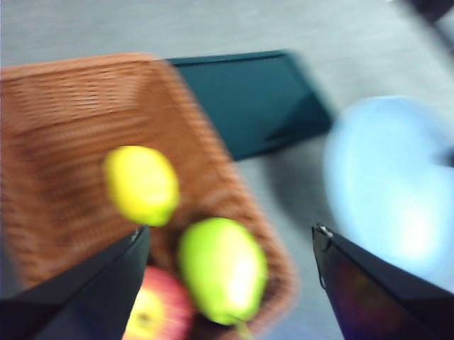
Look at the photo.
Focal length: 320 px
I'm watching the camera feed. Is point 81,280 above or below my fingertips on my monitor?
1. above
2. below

2

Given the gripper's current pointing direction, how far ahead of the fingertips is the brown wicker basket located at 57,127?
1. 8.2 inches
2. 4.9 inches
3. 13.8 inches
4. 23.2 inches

1

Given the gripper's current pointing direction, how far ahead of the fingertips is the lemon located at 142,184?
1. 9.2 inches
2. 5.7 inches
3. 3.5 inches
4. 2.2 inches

2

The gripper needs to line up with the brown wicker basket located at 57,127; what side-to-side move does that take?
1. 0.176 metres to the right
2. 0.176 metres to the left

2

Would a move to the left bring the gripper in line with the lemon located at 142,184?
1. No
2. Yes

2

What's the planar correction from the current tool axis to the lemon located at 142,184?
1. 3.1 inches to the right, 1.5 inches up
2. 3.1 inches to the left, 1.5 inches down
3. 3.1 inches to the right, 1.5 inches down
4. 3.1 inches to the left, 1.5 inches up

2

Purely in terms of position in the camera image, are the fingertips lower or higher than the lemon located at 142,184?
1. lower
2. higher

1

